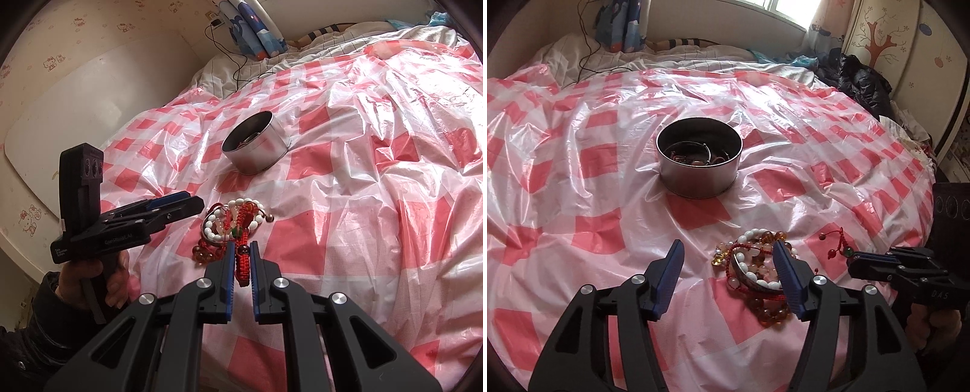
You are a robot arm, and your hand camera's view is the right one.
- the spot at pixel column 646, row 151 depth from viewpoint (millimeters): 223
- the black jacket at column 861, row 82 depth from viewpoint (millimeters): 665
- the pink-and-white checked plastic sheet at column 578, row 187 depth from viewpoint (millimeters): 162
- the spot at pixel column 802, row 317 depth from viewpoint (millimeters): 60
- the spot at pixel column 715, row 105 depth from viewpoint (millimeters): 371
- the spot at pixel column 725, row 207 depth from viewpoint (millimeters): 194
